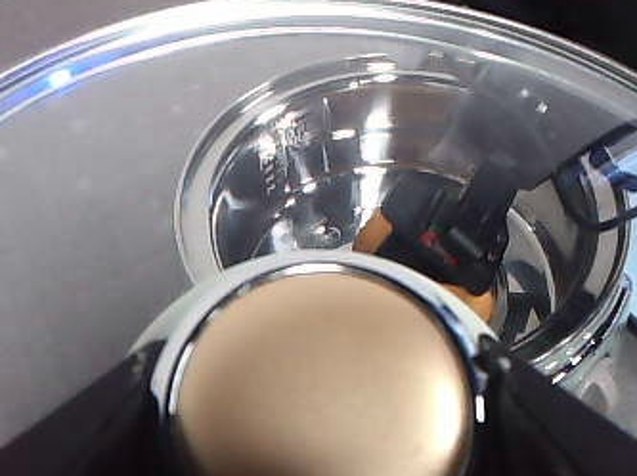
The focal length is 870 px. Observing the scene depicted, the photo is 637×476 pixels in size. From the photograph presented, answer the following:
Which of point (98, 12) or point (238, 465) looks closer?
point (238, 465)

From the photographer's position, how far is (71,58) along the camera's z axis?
0.610 feet

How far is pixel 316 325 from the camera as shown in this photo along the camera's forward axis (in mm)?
110

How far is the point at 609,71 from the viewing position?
0.191 metres

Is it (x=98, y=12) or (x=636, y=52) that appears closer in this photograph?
(x=636, y=52)

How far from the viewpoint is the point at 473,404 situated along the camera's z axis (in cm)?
11.2

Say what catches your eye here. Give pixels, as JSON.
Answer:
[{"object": "steamer", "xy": [247, 153]}]

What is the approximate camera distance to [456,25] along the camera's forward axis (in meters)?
0.197

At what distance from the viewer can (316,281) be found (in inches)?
4.48

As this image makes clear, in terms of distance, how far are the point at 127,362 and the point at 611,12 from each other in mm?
247

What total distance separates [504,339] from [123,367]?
0.287 m

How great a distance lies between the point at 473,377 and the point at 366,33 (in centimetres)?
11.0

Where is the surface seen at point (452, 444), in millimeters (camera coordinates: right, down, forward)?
(16, 24, 104)

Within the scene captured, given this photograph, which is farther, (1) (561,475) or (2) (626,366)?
(2) (626,366)

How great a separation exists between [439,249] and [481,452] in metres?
0.150

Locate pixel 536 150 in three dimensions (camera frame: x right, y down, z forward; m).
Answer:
(0.059, -0.024, 0.232)

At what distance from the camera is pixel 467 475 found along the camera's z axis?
105 mm

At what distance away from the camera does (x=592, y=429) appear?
10.0cm
